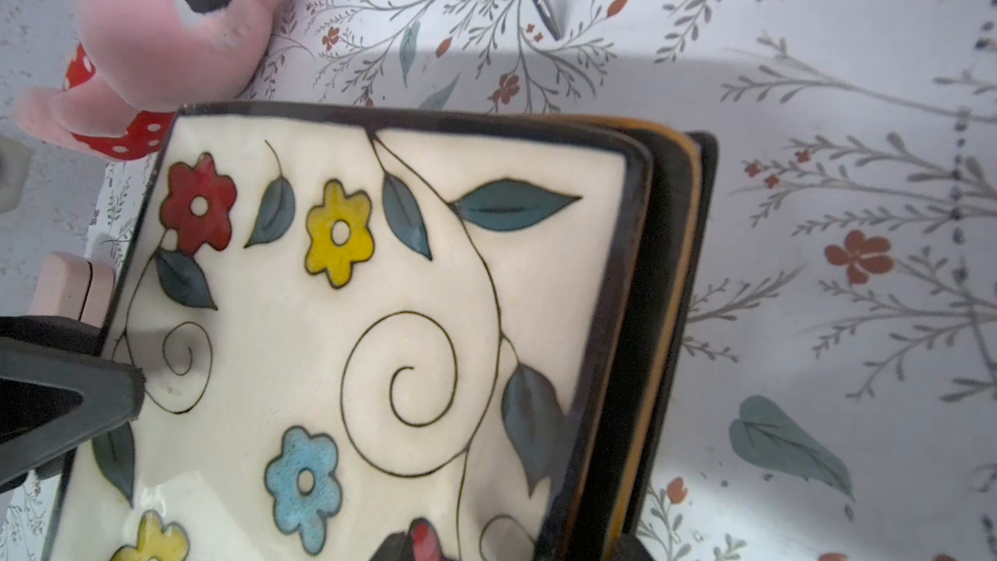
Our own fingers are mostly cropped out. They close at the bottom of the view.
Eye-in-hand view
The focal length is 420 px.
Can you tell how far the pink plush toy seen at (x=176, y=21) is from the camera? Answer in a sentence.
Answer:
Measured from the camera, the pink plush toy seen at (x=176, y=21) is 23 cm away.
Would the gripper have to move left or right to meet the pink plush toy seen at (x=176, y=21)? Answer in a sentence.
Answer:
To line up with the pink plush toy seen at (x=176, y=21), the gripper must shift left.
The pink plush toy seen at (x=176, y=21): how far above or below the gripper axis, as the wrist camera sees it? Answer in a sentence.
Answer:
In the tool frame, the up-or-down offset from the tool line to the pink plush toy seen at (x=176, y=21) is 12 cm up.
